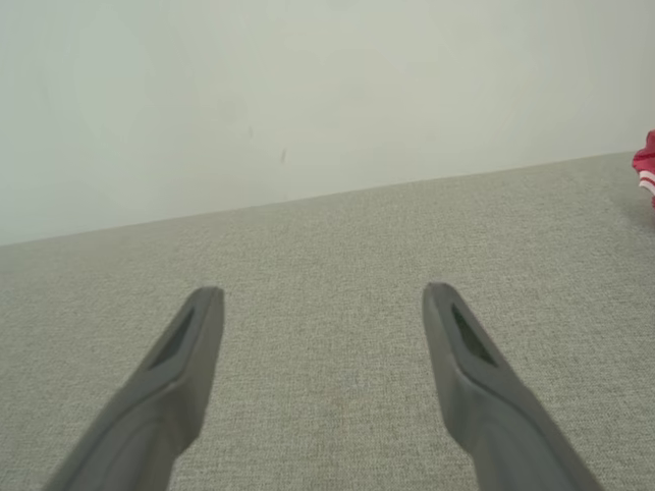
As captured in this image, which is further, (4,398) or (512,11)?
(512,11)

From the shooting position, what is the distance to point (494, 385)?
8.0 centimetres

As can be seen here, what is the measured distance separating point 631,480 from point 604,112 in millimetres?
528

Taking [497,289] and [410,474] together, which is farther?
[497,289]

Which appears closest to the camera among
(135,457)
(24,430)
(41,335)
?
(135,457)

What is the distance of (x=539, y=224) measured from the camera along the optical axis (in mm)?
342

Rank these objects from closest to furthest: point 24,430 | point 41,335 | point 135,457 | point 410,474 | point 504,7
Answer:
point 135,457 < point 410,474 < point 24,430 < point 41,335 < point 504,7

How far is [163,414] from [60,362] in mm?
254

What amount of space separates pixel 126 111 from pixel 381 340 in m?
0.50

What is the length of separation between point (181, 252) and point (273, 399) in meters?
0.20

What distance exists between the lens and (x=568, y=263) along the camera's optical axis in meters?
0.29

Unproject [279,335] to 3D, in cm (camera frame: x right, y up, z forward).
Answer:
(-2.7, -5.0, 28.0)

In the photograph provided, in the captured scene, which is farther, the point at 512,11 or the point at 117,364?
the point at 512,11

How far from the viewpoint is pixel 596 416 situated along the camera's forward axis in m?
0.20

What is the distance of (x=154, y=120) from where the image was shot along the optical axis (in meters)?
0.63

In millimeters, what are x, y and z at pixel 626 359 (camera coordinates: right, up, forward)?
(137, -52, 222)

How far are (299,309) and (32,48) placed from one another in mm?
514

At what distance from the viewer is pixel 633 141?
599mm

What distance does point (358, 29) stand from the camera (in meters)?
0.57

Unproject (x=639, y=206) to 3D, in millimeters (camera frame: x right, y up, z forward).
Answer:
(216, 28, 344)

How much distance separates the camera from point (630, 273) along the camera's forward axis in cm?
27.5

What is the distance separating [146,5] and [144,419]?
59.9cm

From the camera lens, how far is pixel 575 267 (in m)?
0.29
